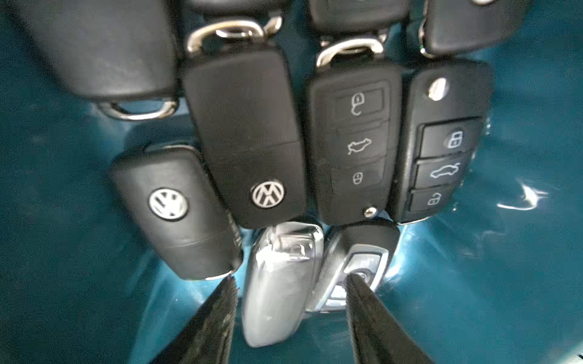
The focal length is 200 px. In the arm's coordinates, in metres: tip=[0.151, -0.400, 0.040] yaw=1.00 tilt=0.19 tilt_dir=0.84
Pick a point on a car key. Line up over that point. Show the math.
Car key: pixel (281, 284)
Spot straight below the gripper: (291, 289)
Gap right in the image ≈ -0.004 m
Gap up in the image ≈ 0.006 m
Image right, in the arm's axes = (cos(yaw), sin(yaw)) = (cos(1.00), sin(1.00)) = (0.540, 0.841)
Image up, in the arm's axes = (-sin(yaw), cos(yaw)) = (-0.841, 0.540)
Move = gap right · image right + gap up · image up = -0.004 · (0.540, 0.841) + 0.006 · (-0.841, 0.540) = (-0.007, 0.000) m
New position = tip + move = (0.151, -0.400) + (-0.007, 0.000) = (0.144, -0.400) m
Length of the move = √((-0.007)² + 0.000²) = 0.007 m
Lined up to begin with (within 0.02 m)? 0.007 < 0.02, so yes
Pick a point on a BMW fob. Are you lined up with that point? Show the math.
BMW fob: pixel (356, 261)
Spot straight below the gripper: (291, 289)
Gap right in the image ≈ 0.032 m
Gap up in the image ≈ 0.009 m
Image right, in the arm's axes = (cos(yaw), sin(yaw)) = (cos(1.00), sin(1.00)) = (0.540, 0.841)
Image up, in the arm's axes = (-sin(yaw), cos(yaw)) = (-0.841, 0.540)
Move = gap right · image right + gap up · image up = 0.032 · (0.540, 0.841) + 0.009 · (-0.841, 0.540) = (0.010, 0.032) m
New position = tip + move = (0.151, -0.400) + (0.010, 0.032) = (0.161, -0.368) m
Length of the move = √(0.010² + 0.032²) = 0.034 m
Lined up (within 0.02 m)? 0.034 ≥ 0.02, so no
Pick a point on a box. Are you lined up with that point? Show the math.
Box: pixel (520, 157)
Spot straight below the gripper: (291, 289)
Gap right in the image ≈ 0.082 m
Gap up in the image ≈ 0.060 m
Image right, in the arm's axes = (cos(yaw), sin(yaw)) = (cos(1.00), sin(1.00)) = (0.540, 0.841)
Image up, in the arm's axes = (-sin(yaw), cos(yaw)) = (-0.841, 0.540)
Move = gap right · image right + gap up · image up = 0.082 · (0.540, 0.841) + 0.060 · (-0.841, 0.540) = (-0.006, 0.101) m
New position = tip + move = (0.151, -0.400) + (-0.006, 0.101) = (0.145, -0.299) m
Length of the move = √((-0.006)² + 0.101²) = 0.101 m
Lined up (within 0.02 m)? 0.101 ≥ 0.02, so no
